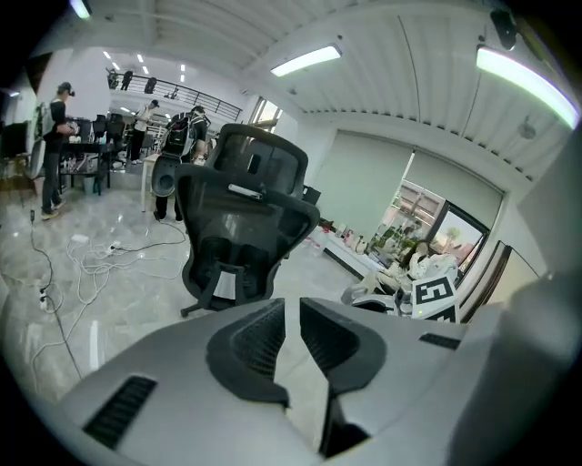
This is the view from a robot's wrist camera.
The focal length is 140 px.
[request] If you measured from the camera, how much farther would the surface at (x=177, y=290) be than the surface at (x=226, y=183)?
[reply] 0.56 m
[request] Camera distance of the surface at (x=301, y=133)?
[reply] 3.20 m
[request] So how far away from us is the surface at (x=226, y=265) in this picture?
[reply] 0.51 m
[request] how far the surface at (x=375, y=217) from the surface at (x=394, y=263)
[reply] 0.92 m
